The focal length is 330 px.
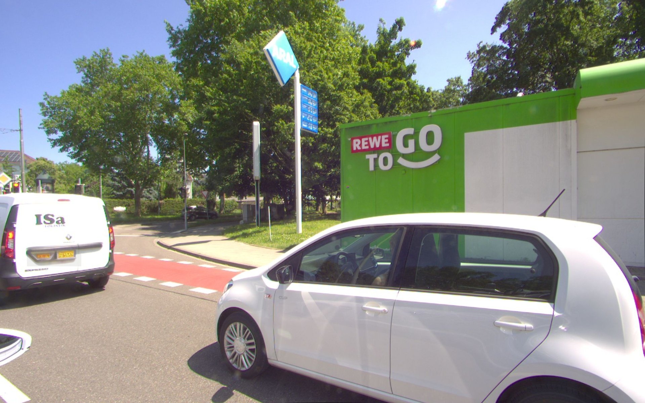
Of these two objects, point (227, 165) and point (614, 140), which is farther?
point (227, 165)

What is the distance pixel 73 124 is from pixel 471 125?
135 ft

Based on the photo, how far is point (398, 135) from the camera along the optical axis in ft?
30.2

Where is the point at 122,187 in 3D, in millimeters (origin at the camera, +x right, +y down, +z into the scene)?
(-34319, -3250, 56399)

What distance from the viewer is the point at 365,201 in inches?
389

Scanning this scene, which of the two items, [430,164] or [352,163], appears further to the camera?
[352,163]

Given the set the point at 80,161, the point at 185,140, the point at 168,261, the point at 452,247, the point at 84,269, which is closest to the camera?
the point at 452,247

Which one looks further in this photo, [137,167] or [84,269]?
[137,167]

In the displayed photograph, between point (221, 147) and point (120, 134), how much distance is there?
768 inches

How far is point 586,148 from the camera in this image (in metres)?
7.23

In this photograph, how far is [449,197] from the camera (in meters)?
8.57

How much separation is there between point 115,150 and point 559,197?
156ft

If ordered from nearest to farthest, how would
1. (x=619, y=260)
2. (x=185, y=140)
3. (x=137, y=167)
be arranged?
(x=619, y=260)
(x=137, y=167)
(x=185, y=140)

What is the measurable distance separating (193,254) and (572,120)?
35.9ft

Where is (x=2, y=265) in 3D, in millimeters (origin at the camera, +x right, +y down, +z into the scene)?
(-4849, 840, 4998)

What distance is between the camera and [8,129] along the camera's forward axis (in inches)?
1202

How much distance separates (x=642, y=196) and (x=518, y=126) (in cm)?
273

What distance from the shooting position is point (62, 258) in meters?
5.60

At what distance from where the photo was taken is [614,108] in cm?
700

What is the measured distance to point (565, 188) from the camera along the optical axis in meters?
7.27

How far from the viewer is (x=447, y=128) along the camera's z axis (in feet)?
28.2

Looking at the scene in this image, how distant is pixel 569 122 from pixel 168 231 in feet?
75.4

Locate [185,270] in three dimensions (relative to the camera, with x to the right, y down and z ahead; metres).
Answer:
(-3.49, 1.53, 8.39)
